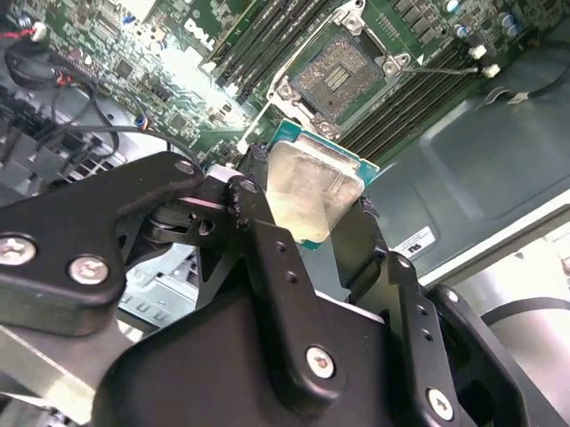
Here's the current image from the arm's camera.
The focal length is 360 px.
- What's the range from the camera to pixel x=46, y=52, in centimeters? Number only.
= 28
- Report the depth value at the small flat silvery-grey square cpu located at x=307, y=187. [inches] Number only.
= 6
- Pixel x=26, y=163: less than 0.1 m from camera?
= no
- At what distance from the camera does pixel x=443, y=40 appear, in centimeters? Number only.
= 27
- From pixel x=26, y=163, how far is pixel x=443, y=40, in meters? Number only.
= 0.32
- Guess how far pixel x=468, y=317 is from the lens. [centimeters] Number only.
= 10
